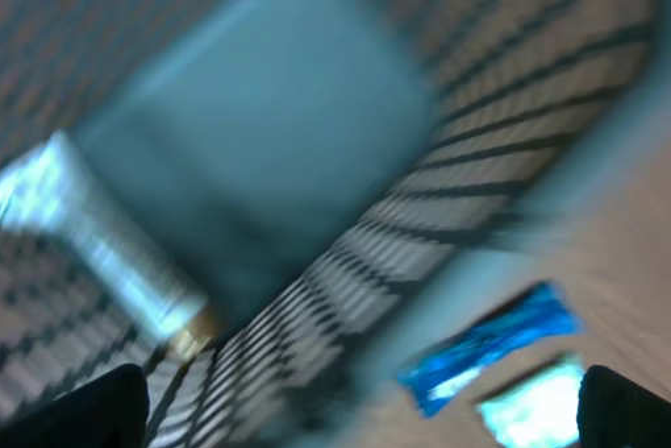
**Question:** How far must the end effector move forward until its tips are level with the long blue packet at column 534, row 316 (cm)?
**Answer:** 30.0

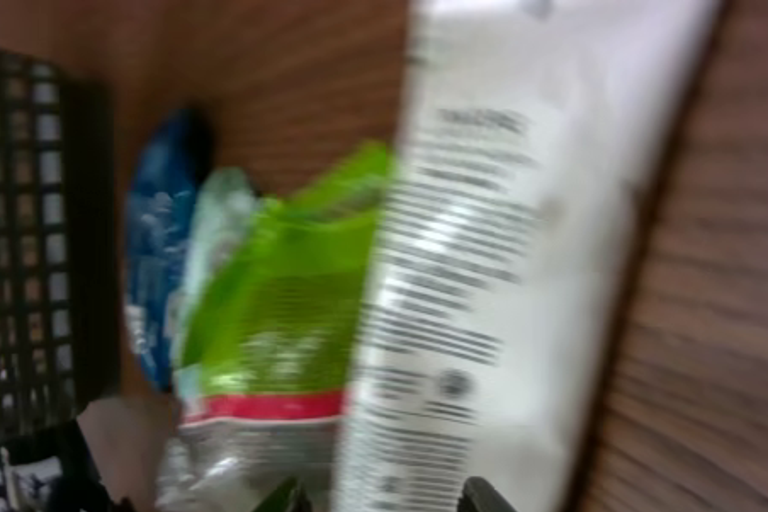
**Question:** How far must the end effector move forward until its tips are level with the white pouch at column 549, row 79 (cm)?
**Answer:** 6.3

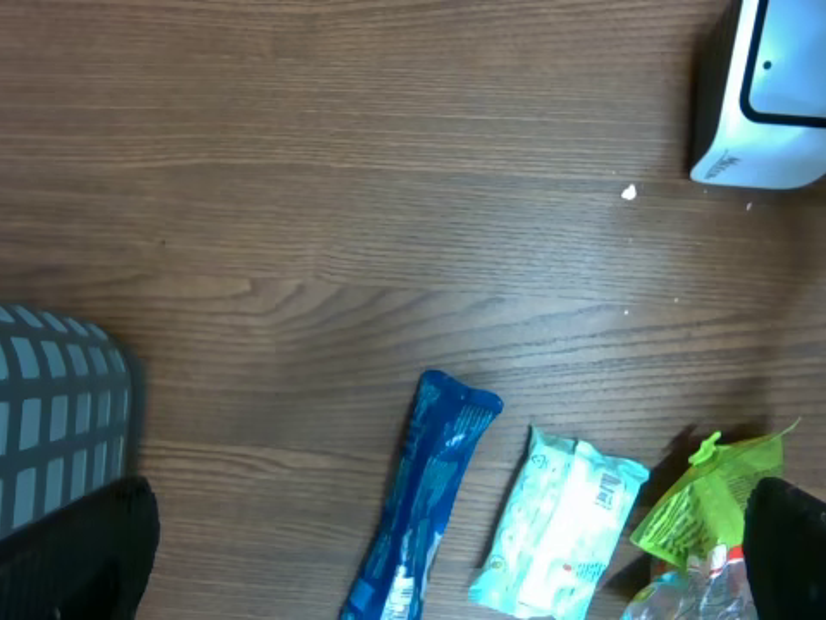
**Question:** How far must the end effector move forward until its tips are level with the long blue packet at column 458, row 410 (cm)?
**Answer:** 23.9

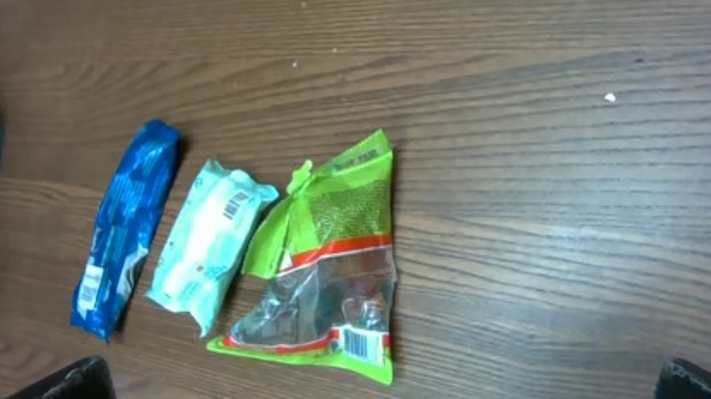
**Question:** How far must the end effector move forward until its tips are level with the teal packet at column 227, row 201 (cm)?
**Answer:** 31.7

